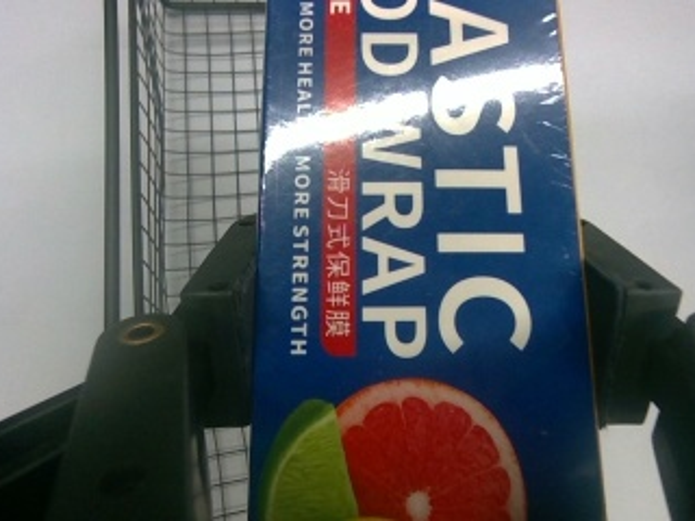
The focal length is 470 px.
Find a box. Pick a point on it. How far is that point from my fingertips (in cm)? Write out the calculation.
Where the fingertips would meet: pixel (396, 240), depth ≈ 10.8 cm
Box: pixel (424, 415), depth ≈ 6.0 cm
Ahead = object depth - fingertip depth = 6.0 - 10.8 = -4.8 cm
Right of the fingertips ≈ 0.1 cm
Down from the fingertips ≈ 2.4 cm
Distance = √(ahead² + right² + down²) = √((-4.8)² + 0.1² + 2.4²) = 5.4 cm
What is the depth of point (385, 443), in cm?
5.9
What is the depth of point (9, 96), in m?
0.248
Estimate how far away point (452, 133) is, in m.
0.069
